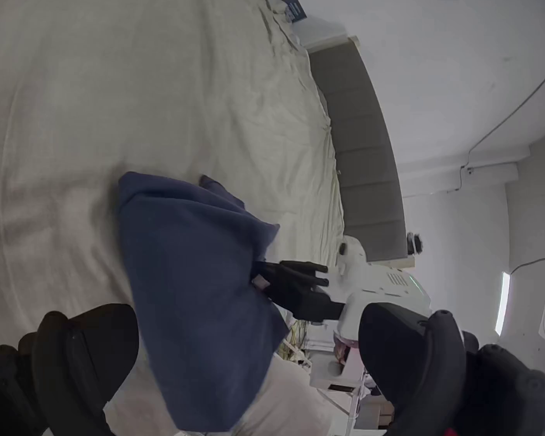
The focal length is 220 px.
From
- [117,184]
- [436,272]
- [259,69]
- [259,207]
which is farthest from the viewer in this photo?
[436,272]

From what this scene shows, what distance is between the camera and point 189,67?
192mm

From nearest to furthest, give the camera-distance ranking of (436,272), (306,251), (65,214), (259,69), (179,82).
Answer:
(65,214), (179,82), (259,69), (306,251), (436,272)

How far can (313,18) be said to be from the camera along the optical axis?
32.26 inches

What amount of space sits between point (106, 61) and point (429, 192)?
421.4cm

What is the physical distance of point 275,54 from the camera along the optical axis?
485mm

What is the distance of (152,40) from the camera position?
143 mm

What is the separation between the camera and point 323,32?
0.922 m

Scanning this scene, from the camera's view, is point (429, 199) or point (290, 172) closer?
point (290, 172)

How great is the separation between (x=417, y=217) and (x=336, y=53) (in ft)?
10.734

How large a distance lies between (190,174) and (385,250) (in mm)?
880

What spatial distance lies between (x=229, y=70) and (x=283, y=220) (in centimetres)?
27.0

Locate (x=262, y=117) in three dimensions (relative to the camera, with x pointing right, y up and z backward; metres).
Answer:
(-0.014, 0.177, -0.364)

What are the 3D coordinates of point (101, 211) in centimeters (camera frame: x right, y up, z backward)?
(-11.0, 0.3, -11.3)

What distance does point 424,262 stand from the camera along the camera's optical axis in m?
3.101

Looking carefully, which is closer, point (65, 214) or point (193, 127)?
point (65, 214)

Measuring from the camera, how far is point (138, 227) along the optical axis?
127 mm

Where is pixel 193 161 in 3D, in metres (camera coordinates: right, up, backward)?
(-0.076, 0.054, -0.200)

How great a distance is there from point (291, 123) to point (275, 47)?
248 mm

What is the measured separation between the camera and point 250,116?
32.0 cm

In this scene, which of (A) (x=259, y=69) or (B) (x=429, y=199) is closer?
(A) (x=259, y=69)

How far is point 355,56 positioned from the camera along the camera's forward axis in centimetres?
89.9

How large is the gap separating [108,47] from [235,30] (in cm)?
29.7
